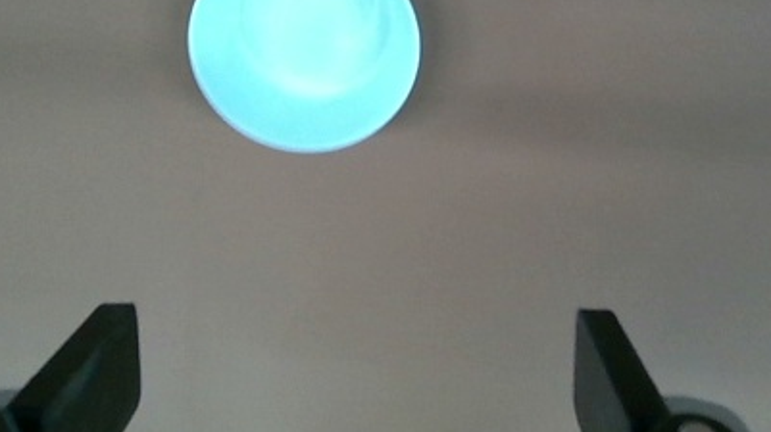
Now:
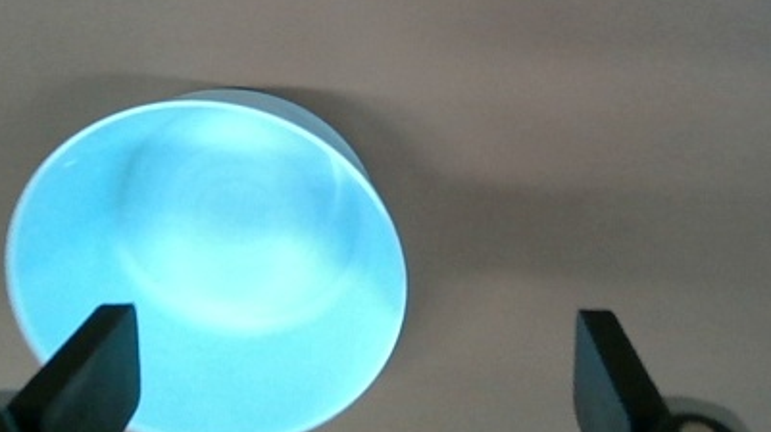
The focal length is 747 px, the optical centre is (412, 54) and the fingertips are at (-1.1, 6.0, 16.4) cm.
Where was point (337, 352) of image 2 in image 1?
[374, 101]
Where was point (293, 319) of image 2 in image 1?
[347, 87]
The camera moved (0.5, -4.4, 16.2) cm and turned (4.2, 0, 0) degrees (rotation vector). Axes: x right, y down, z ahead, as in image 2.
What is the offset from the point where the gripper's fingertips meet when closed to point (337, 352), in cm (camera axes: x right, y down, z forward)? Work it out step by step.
In image 1: (374, 101)
Lens distortion: small
With the camera's turn undone = (374, 101) rotated by (-4.2, 0, 0) degrees = (374, 156)
Parallax in y = 156 − 352 = -196 px
Pixels from centre = 156 − 54 = 102 px
Depth = (focal length × move down − pixels from centre × move ahead) / parallax = (747 × (-4.4) − 102 × 16.2) / (-196) = (-3286.8 − 1652.4) / (-196) = -4939.2 / (-196) = 25.2 cm
Right of the camera = (x − centre x) × depth / focal length = (337 − 412) × 25.2 / 747 = -2.5 cm
Down from the camera = (y − centre y) × depth / focal length = (352 − 54) × 25.2 / 747 = 10.1 cm
Offset = (right, down, depth) − fingertips = (-2.5, 10.1, 25.2) − (-1.1, 6.0, 16.4) = (-1.4, 4.1, 8.8) cm
Between the fingers? no
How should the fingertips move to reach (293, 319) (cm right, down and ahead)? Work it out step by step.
In image 1: (347, 87)
Lens distortion: small
With the camera's turn undone = (347, 87) rotated by (-4.2, 0, 0) degrees = (347, 142)
Parallax in y = 142 − 319 = -177 px
Pixels from centre = 142 − 54 = 88 px
Depth = (focal length × move down − pixels from centre × move ahead) / parallax = (747 × (-4.4) − 88 × 16.2) / (-177) = (-3286.8 − 1425.6) / (-177) = -4712.4 / (-177) = 26.6 cm
Right of the camera = (x − centre x) × depth / focal length = (293 − 412) × 26.6 / 747 = -4.2 cm
Down from the camera = (y − centre y) × depth / focal length = (319 − 54) × 26.6 / 747 = 9.4 cm
Offset = (right, down, depth) − fingertips = (-4.2, 9.4, 26.6) − (-1.1, 6.0, 16.4) = (-3.1, 3.4, 10.2) cm
Between the fingers? no
